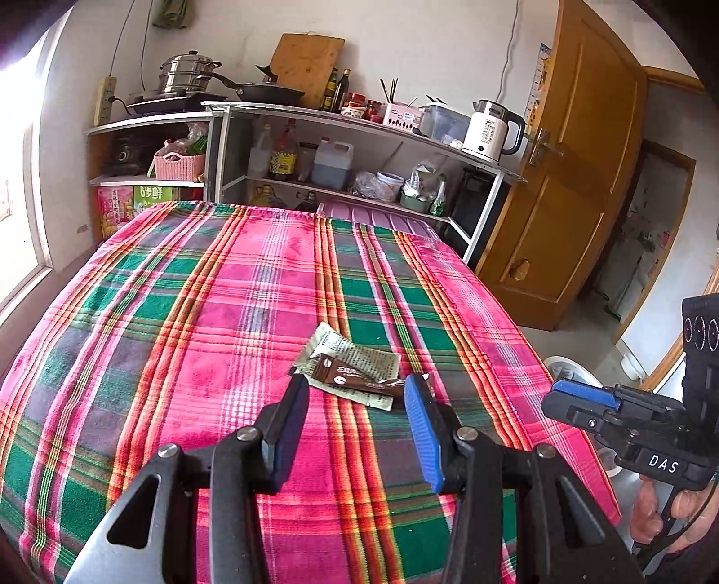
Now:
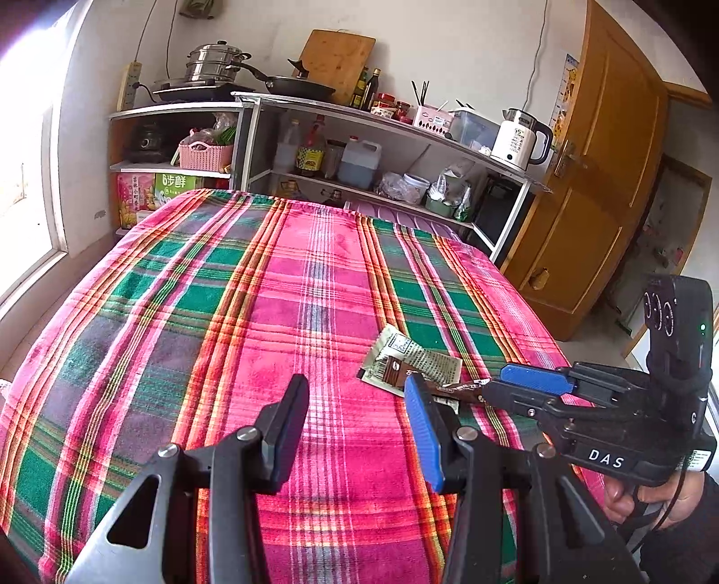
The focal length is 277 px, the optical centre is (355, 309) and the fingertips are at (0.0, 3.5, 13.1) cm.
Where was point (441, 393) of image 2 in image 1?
[372, 390]
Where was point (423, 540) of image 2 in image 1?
[342, 536]
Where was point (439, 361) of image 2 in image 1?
[373, 357]
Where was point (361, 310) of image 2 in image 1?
[302, 310]
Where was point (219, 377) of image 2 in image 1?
[164, 376]
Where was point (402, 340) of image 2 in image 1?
[335, 337]
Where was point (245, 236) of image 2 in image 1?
[202, 246]
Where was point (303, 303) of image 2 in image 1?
[246, 307]
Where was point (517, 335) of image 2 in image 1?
[474, 327]
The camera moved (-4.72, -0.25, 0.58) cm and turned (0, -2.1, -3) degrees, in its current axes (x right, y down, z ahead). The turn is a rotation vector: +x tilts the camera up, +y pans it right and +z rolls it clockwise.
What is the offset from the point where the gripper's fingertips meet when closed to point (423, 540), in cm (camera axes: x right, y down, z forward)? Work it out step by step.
In image 1: (342, 536)
Lens distortion: too large to triangulate
Estimated depth: about 11.2 cm
Right of the camera: about 3.8 cm
Down from the camera: about 13.1 cm
From the fingertips = (right, down, depth) - fingertips = (3.8, 13.1, 11.2) - (0.0, 3.5, 13.1) = (3.8, 9.6, -1.9) cm
Would closing now pinch that exact spot? no
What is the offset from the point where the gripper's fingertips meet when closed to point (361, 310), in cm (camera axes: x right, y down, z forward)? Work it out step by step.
In image 1: (302, 310)
Lens distortion: small
Corrected for the turn = (302, 310) rotated by (0, 2.1, 3) degrees = (312, 308)
Parallax in x = 312 - 361 = -49 px
Pixels from centre = 312 - 355 = -43 px
Depth = (focal length * move right - pixels from centre * move ahead) / parallax = (277 * (-4.72) - (-43) * 0.58) / (-49) = (-1307.44 - (-24.94)) / (-49) = -1282.5 / (-49) = 26.2 cm
Right of the camera = (x - centre x) * depth / focal length = (361 - 355) * 26.2 / 277 = 0.6 cm
Down from the camera = (y - centre y) * depth / focal length = (310 - 309) * 26.2 / 277 = 0.1 cm
From the fingertips = (right, down, depth) - fingertips = (0.6, 0.1, 26.2) - (0.0, 3.5, 13.1) = (0.6, -3.4, 13.1) cm
Would closing now pinch that exact spot? no
